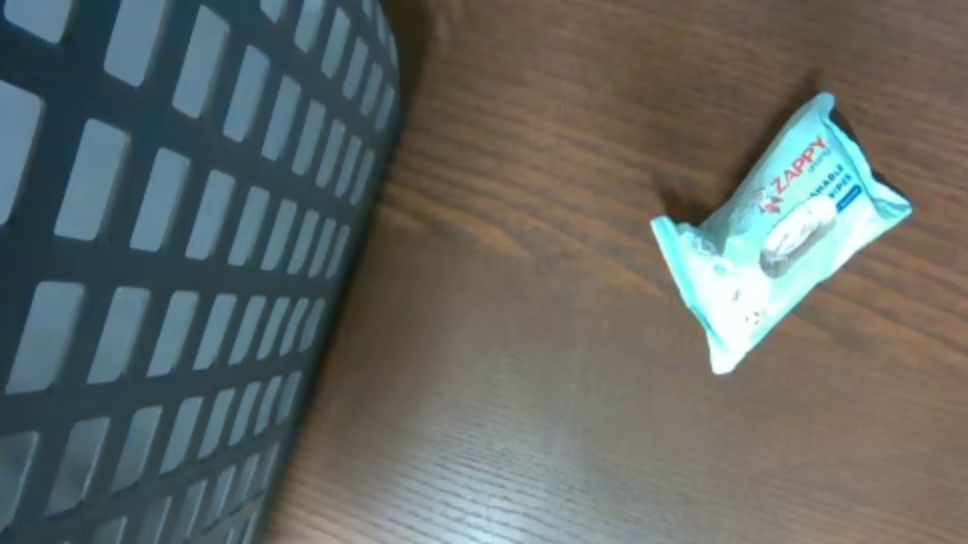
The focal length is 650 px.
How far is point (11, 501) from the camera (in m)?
0.149
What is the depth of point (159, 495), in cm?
22.2
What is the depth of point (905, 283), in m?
0.332
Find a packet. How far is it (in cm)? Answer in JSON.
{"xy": [815, 207], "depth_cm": 29.6}
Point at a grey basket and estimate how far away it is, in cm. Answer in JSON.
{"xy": [157, 133], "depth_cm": 15.7}
